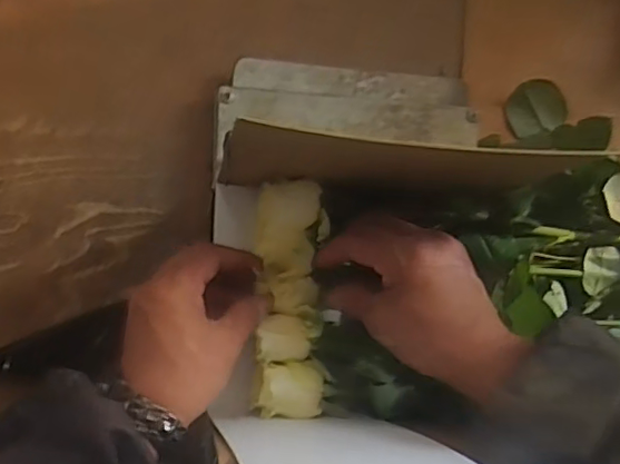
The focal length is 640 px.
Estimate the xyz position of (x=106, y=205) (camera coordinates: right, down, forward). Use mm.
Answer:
(-166, -19, 526)

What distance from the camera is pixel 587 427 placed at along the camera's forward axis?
0.32 m

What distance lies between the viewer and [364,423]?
435 millimetres

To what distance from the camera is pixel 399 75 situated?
0.56m

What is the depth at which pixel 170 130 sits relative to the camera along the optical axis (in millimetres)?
538

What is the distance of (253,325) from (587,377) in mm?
203

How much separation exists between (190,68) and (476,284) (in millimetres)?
293

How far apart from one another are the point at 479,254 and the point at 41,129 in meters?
0.35

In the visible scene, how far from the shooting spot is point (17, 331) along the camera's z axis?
19.63 inches

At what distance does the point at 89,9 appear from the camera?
21.25 inches

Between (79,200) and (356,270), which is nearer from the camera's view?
(356,270)

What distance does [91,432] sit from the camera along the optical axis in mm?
323

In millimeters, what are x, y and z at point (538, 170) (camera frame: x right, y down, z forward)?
(154, -38, 454)

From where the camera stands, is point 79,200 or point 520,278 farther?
point 79,200

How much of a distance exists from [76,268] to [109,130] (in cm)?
11.5

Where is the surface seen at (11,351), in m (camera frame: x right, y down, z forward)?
(-0.231, 0.093, 0.481)

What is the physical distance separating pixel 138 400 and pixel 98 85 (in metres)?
0.28

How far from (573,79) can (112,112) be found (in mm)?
401

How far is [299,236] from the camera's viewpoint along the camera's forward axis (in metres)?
0.45

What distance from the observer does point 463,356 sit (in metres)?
0.38
